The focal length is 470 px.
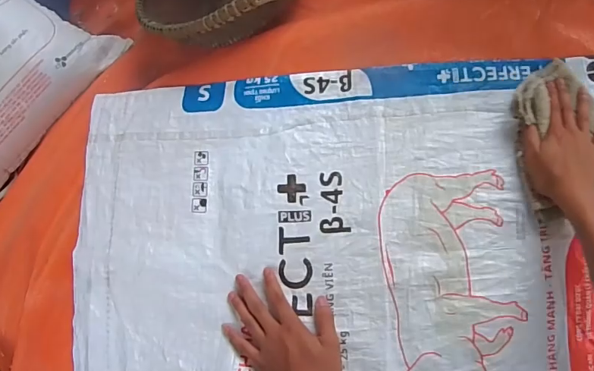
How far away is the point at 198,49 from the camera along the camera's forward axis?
68.7cm

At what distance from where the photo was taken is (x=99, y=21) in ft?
2.72

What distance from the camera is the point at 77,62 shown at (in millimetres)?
717

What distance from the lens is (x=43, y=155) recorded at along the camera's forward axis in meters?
0.72

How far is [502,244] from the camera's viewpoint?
0.50 m

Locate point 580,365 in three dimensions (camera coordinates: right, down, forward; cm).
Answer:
(31.6, 21.2, 43.3)

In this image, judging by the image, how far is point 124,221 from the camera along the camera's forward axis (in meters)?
0.62

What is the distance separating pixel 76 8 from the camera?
836mm

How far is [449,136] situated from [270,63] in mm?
266

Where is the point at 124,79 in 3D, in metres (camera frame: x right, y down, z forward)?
(-0.288, -0.170, 0.720)

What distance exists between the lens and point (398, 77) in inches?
23.19

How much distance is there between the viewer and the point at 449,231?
1.708 ft

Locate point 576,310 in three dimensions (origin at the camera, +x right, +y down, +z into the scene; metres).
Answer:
(0.316, 0.148, 0.454)
